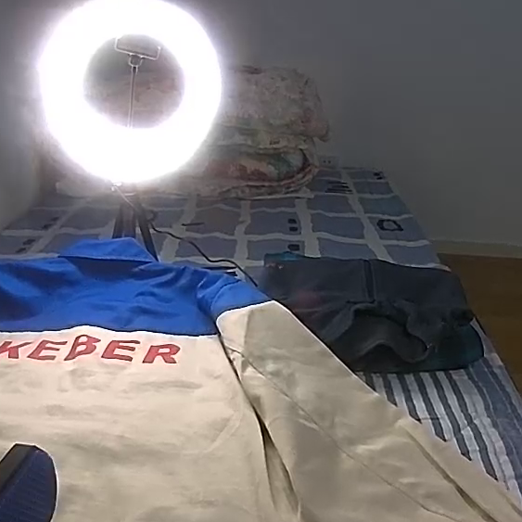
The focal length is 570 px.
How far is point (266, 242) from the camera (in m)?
1.194
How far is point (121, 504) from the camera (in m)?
0.498
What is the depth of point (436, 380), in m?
0.754
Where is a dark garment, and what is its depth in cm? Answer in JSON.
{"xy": [383, 313], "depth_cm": 78.3}
